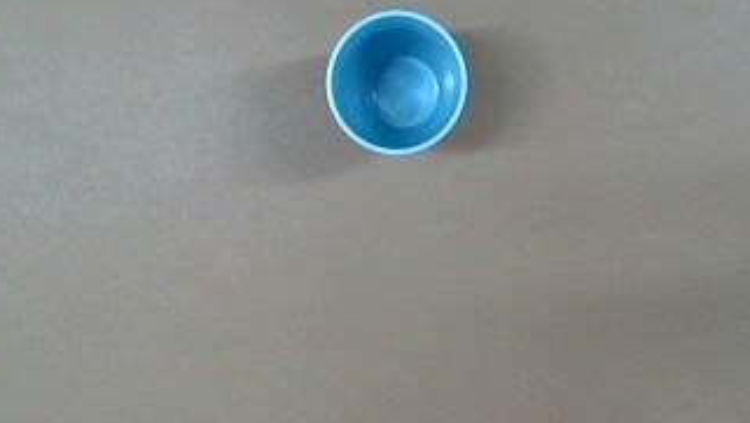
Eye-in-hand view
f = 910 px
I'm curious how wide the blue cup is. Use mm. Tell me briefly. Around 83 mm, I'd say.
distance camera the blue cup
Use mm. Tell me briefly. Maybe 586 mm.
